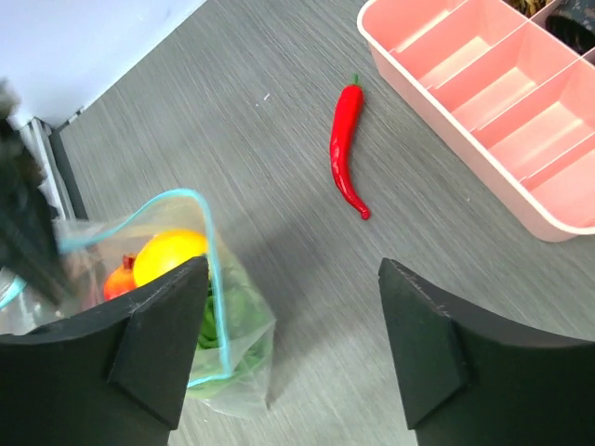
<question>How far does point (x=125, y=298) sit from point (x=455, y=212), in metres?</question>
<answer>~0.348 m.</answer>
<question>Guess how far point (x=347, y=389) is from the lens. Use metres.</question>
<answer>~0.367 m.</answer>
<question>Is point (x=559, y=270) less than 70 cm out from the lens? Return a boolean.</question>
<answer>True</answer>
